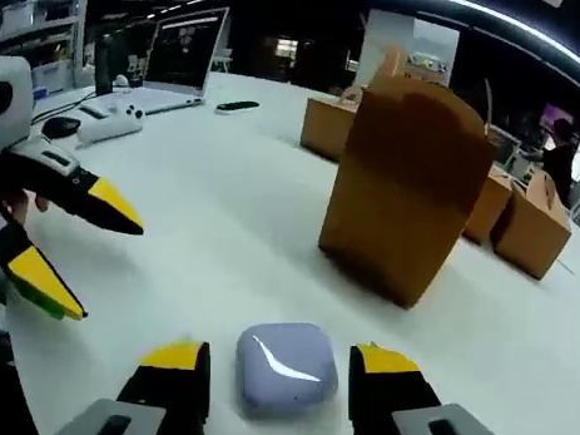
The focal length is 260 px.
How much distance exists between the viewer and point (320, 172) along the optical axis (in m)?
0.350

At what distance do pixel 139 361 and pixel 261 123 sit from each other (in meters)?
0.479

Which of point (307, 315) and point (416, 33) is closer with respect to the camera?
point (307, 315)

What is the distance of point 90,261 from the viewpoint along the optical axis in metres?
0.158

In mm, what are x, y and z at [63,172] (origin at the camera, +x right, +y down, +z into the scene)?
(-158, -33, 133)

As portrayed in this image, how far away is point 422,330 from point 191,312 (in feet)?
0.526

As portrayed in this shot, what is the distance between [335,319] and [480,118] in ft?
0.502

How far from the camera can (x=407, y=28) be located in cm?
355.5

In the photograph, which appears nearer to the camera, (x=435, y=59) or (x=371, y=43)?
(x=435, y=59)

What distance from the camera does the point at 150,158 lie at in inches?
12.28

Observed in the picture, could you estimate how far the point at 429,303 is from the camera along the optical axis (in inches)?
7.28

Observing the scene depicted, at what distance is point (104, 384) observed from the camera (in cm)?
9.4

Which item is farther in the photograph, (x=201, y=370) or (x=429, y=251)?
(x=429, y=251)

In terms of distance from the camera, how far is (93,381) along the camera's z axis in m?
0.092

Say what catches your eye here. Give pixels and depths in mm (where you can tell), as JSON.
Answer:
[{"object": "white table", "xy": [223, 221], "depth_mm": 229}, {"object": "mouse", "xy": [59, 124]}, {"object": "white controller", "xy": [110, 120], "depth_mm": 341}, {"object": "phone", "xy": [237, 107], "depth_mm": 557}, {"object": "small rounded lavender case", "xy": [288, 367], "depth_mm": 110}, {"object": "open-topped brown paper box", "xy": [405, 189], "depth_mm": 154}]

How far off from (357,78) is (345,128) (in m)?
5.001

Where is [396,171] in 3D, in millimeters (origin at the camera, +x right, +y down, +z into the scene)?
(67, -29, 155)

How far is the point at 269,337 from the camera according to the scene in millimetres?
120
